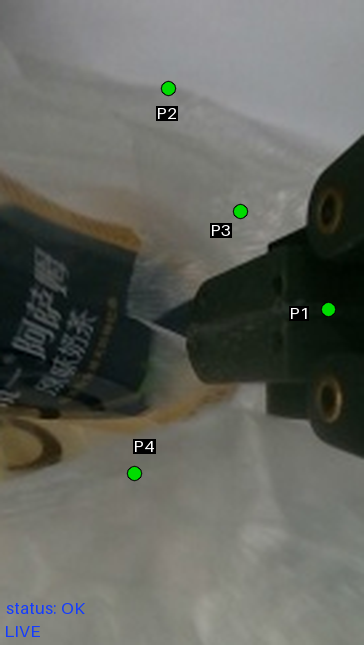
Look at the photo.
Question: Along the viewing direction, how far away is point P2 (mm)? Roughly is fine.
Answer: 226 millimetres.

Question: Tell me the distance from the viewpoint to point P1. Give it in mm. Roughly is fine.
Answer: 80 millimetres.

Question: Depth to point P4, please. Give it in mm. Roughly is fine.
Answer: 202 millimetres.

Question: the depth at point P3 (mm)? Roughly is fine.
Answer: 206 millimetres.

